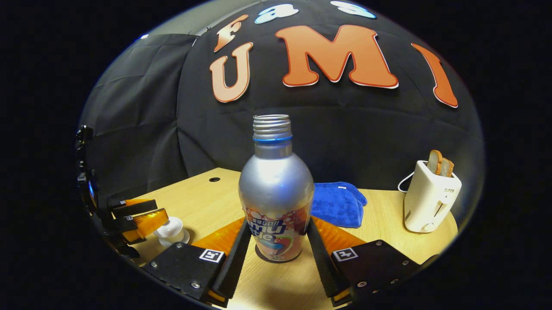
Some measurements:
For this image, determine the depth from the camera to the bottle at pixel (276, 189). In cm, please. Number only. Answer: 7.9
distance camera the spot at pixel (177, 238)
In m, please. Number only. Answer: 0.160
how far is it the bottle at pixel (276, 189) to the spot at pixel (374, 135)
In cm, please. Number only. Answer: 34.6
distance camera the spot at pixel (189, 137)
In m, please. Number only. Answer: 0.642
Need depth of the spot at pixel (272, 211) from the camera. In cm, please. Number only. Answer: 8.1
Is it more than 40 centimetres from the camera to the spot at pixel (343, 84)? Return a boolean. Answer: False
